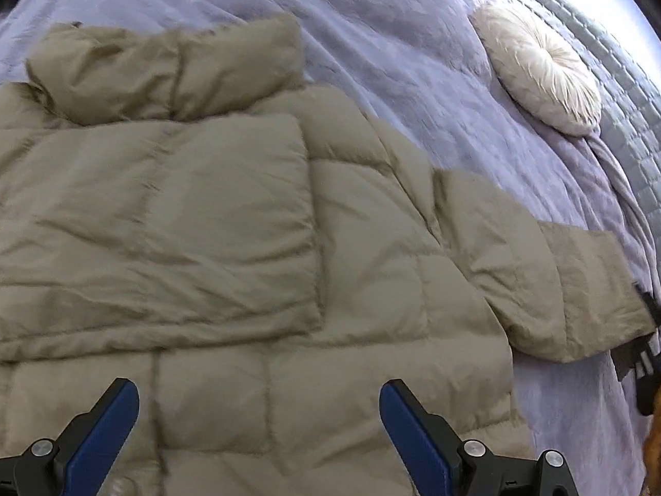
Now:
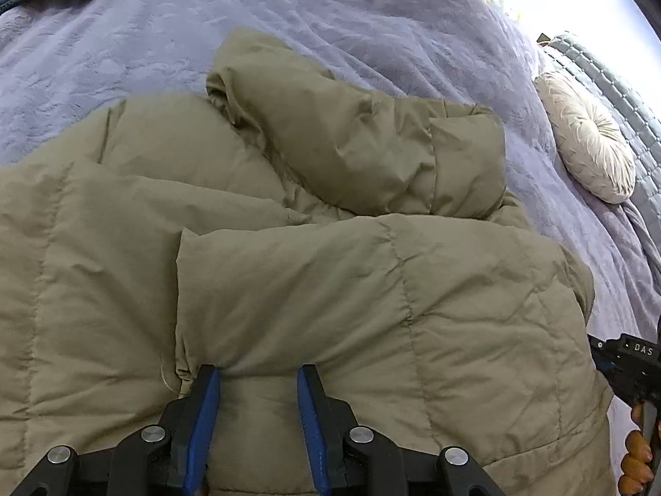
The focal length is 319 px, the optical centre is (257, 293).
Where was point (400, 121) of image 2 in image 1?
[146, 50]
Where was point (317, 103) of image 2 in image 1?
[64, 64]
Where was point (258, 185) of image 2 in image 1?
[27, 127]
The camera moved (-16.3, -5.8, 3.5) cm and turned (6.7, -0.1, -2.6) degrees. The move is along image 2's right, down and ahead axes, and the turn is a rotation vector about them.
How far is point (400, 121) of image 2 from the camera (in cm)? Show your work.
In image 1: (146, 50)
Lens distortion: too large to triangulate
Depth by eye ≈ 16.1 cm
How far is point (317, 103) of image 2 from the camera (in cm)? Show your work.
In image 1: (64, 64)
Lens distortion: too large to triangulate
Depth by eye ≈ 13.8 cm
